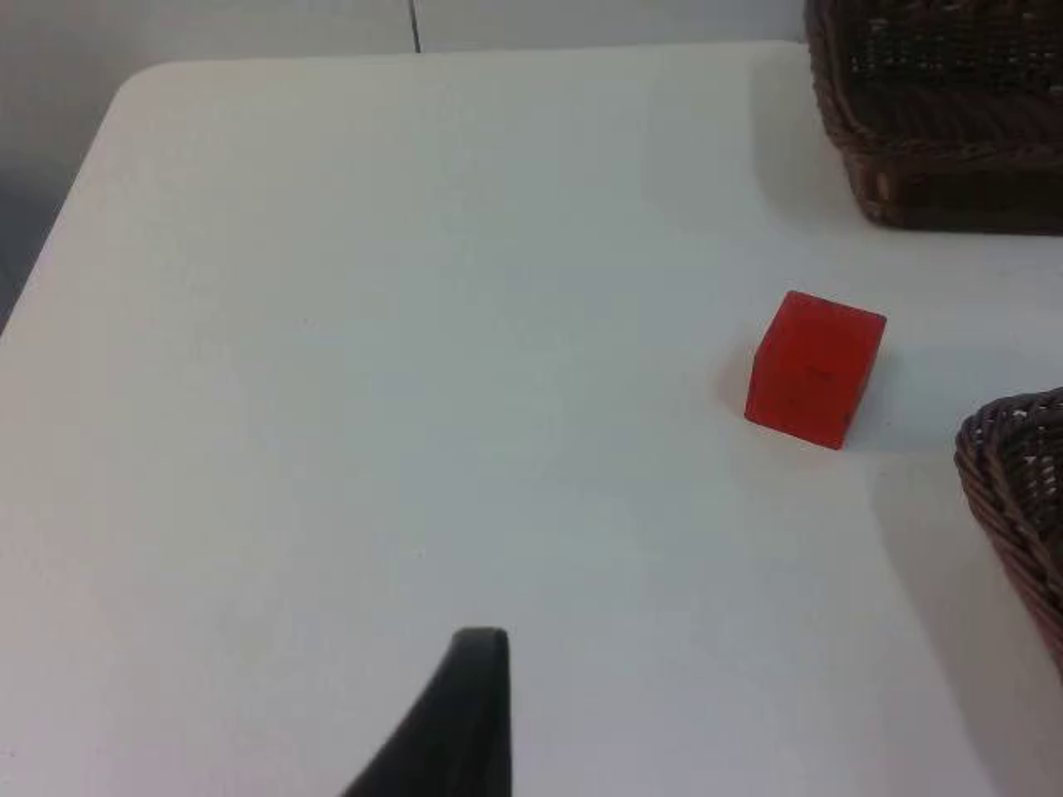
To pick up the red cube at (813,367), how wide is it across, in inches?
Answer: Approximately 2.1 inches.
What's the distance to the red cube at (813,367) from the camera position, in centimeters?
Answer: Approximately 47.0 centimeters.
